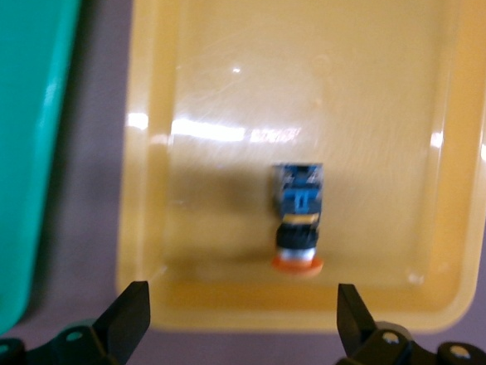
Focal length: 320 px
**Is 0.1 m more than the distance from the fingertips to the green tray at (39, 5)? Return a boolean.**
false

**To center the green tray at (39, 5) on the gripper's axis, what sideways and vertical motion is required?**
left by 0.145 m; up by 0.168 m

